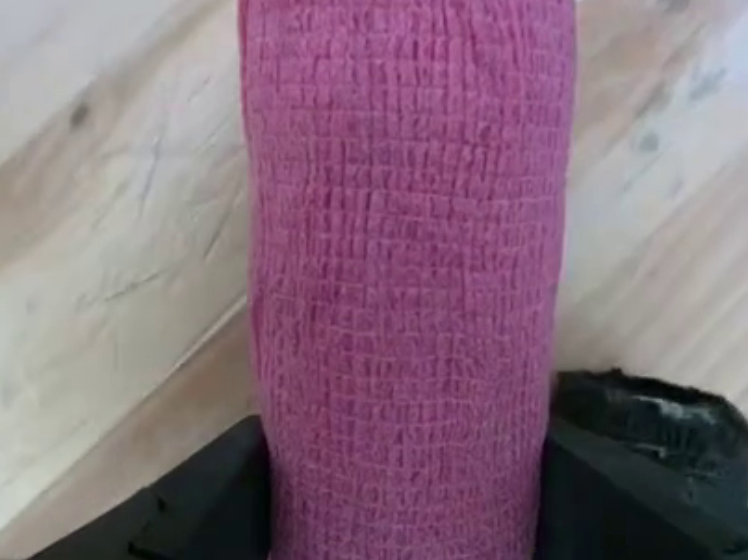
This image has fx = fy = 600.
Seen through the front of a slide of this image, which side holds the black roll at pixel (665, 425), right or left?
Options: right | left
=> right
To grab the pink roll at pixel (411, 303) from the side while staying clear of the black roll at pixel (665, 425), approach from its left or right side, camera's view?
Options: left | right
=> left
